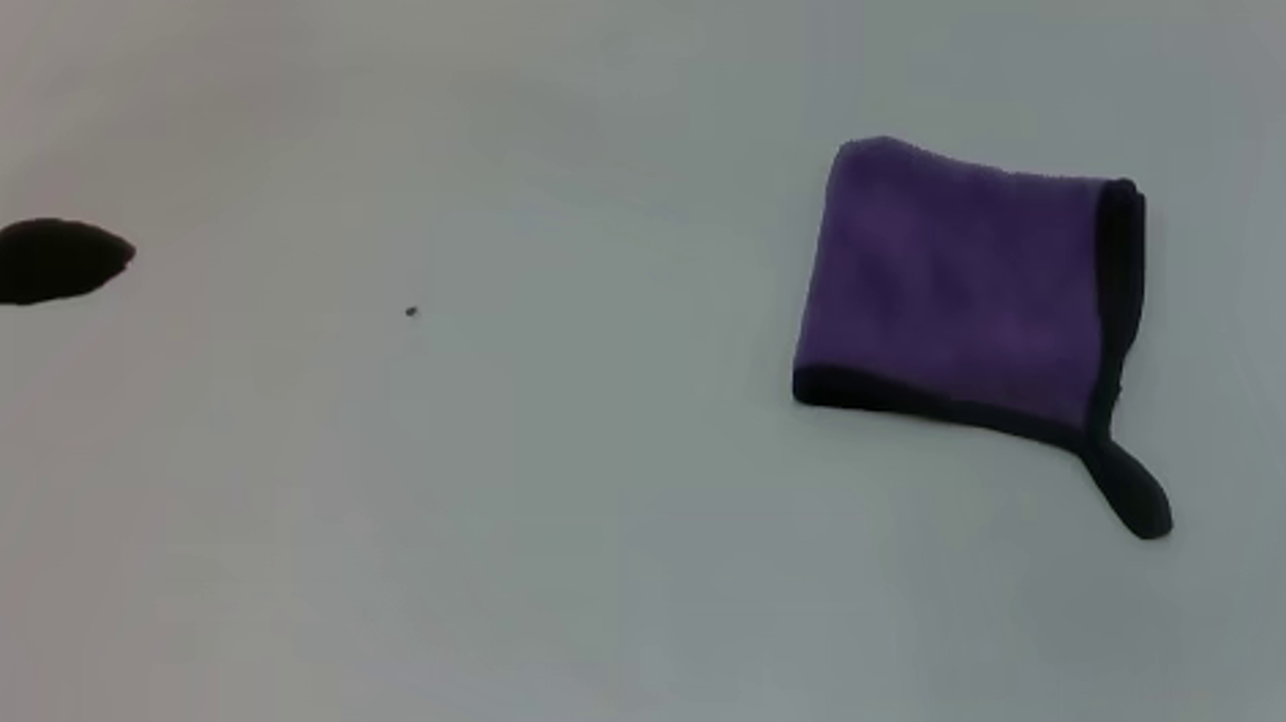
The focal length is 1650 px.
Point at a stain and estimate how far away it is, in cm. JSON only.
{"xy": [53, 260], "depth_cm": 60.1}
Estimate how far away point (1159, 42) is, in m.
0.676
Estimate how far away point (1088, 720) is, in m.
0.505
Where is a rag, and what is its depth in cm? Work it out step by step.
Pixel: (974, 295)
Edges: (807, 300), (1124, 357)
Span in pixels = √((1124 − 807)² + (357 − 300)²) = 322 px
True span ≈ 11.1 cm
Distance = focal length × true span / span in pixels = 1650 × 11.1 / 322 = 56.9 cm
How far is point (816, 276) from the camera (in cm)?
58.7
